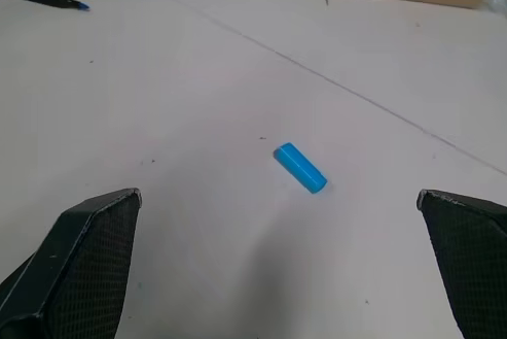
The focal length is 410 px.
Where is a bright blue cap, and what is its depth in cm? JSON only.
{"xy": [288, 155], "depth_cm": 23.4}
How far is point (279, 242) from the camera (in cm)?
19.9
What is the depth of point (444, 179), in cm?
26.2
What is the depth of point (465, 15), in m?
0.467
